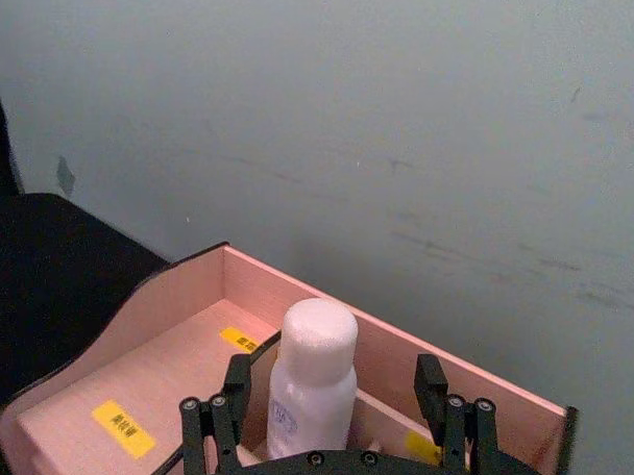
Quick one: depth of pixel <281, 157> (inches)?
Roughly 15.7 in from the viewpoint.

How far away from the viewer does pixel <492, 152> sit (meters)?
It's roughly 0.280 m from the lens.

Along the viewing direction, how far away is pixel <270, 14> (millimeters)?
Estimated at 351 mm.

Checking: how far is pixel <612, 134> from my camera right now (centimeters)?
Looks like 23.7 cm.

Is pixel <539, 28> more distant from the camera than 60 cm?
nope

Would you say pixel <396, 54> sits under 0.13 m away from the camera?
nope

